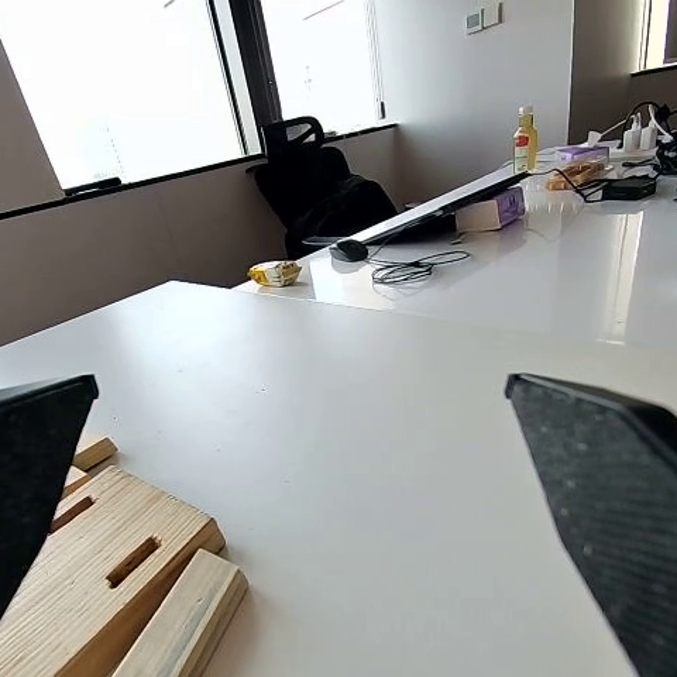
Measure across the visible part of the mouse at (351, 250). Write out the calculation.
Physical size ~ 8.0 cm
Edge pixels: (330, 250), (367, 250)
Size in pixels = 367 - 330 = 37 px
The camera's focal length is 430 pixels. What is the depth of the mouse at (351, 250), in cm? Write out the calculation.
Depth = focal length * physical size / size in pixels = 430 * 8.0 / 37 = 93.0 cm
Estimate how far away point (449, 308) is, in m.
0.590
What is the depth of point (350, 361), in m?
0.506
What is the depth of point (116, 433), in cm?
46.3
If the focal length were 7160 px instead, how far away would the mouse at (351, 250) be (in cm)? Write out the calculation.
Depth = focal length * physical size / size in pixels = 7160 * 8.0 / 37 = 1548.1 cm
